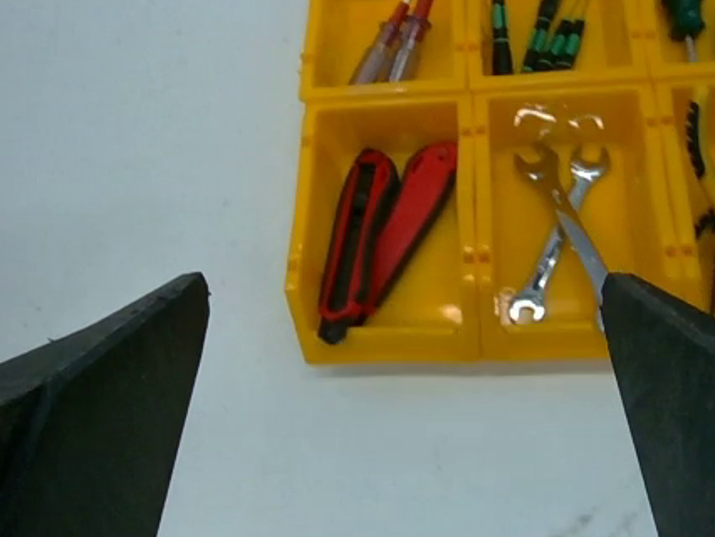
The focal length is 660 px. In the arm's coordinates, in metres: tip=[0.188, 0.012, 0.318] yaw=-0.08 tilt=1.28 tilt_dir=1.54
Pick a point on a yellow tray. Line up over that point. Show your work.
Yellow tray: pixel (442, 316)
Where the gripper would land: (481, 424)
Offset right in the picture ≈ -0.024 m
Offset up in the picture ≈ 0.073 m
Picture right, in the arm's axes = (cos(yaw), sin(yaw)) = (cos(-0.08), sin(-0.08)) = (0.997, -0.080)
Picture up, in the arm's axes = (-sin(yaw), cos(yaw)) = (0.080, 0.997)
Move = offset right × picture right + offset up × picture up = -0.024 × (0.997, -0.080) + 0.073 × (0.080, 0.997) = (-0.018, 0.075) m
Goal = tip + move = (0.188, 0.012) + (-0.018, 0.075) = (0.170, 0.087) m
Length of the move = √((-0.018)² + 0.075²) = 0.077 m
Lined up to begin with (within 0.02 m)? 0.077 ≥ 0.02, so no
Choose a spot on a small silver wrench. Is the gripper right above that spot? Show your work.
Small silver wrench: pixel (542, 170)
Where the gripper would land: (481, 424)
Offset right in the picture ≈ 0.056 m
Offset up in the picture ≈ 0.178 m
Picture right, in the arm's axes = (cos(yaw), sin(yaw)) = (cos(-0.08), sin(-0.08)) = (0.997, -0.080)
Picture up, in the arm's axes = (-sin(yaw), cos(yaw)) = (0.080, 0.997)
Move = offset right × picture right + offset up × picture up = 0.056 × (0.997, -0.080) + 0.178 × (0.080, 0.997) = (0.070, 0.173) m
Goal = tip + move = (0.188, 0.012) + (0.070, 0.173) = (0.258, 0.185) m
Length of the move = √(0.070² + 0.173²) = 0.187 m
Lined up (within 0.02 m)? 0.187 ≥ 0.02, so no
